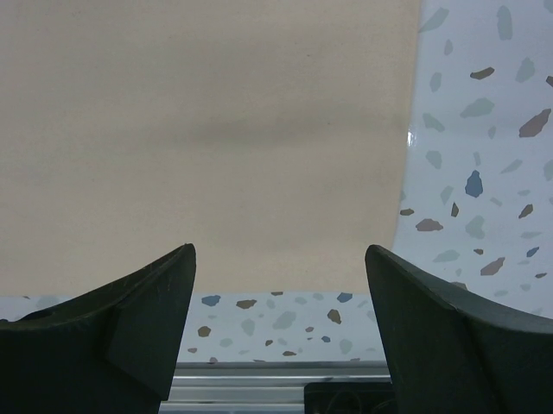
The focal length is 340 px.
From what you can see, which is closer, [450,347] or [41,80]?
[450,347]

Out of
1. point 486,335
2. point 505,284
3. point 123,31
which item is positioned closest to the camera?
point 486,335

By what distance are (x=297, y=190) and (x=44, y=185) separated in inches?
7.58

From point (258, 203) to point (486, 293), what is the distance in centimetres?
21.6

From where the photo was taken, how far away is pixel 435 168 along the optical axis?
0.243 m

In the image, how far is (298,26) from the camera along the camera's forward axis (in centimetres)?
20.1

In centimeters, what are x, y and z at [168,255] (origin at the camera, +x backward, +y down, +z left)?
(-12.9, 1.7, 4.4)

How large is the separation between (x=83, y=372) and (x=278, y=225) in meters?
0.205

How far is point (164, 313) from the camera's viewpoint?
110 mm

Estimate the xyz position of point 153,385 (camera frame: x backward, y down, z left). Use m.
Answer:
(-0.101, 0.052, 0.039)

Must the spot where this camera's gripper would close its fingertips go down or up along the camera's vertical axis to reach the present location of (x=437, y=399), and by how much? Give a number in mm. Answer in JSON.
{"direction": "down", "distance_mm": 28}

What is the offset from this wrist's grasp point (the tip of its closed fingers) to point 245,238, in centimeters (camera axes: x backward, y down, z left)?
(-12.5, 0.3, 2.9)

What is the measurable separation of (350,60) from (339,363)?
284 millimetres

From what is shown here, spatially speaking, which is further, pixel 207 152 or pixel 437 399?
pixel 207 152

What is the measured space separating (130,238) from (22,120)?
0.111 meters

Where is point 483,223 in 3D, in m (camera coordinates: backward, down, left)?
(-0.263, 0.009, -0.156)

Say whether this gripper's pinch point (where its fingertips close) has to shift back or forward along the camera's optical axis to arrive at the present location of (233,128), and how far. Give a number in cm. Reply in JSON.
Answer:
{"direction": "forward", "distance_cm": 8.2}

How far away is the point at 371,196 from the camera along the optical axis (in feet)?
0.831

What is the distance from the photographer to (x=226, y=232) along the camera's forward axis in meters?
0.272

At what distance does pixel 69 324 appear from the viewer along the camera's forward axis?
6.4 centimetres

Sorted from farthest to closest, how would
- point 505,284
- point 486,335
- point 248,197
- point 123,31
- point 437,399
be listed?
point 505,284
point 248,197
point 123,31
point 437,399
point 486,335

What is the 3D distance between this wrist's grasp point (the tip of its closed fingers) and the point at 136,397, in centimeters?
7.7

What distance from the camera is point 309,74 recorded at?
0.701 ft

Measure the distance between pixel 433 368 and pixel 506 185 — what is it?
21.5 cm

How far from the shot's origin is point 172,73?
0.216m

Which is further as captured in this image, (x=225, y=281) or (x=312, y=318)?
(x=312, y=318)

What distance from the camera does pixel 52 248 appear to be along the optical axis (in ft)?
0.936
